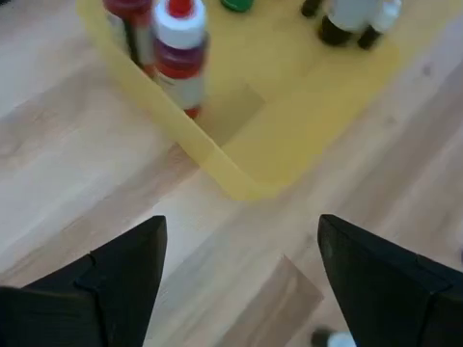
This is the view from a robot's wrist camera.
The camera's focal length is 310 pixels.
Question: On which side, left or right, of the fingers is the tiny dark food coloring bottle located at x=356, y=15?
Answer: Right

Question: Figure out the three-component gripper-frame offset to the small bottle located at x=180, y=40. Measure in mm.
Answer: Left by 29 millimeters, up by 67 millimeters and forward by 84 millimeters

Question: From where this photo was taken, how far away is the tiny dark food coloring bottle located at x=356, y=15 (mm)?
Answer: 267 millimeters

Question: In the picture from the camera on the wrist, what's the up/down difference between the tiny dark food coloring bottle located at x=356, y=15 and the gripper's direction line (mm)?
Answer: Up by 95 millimeters

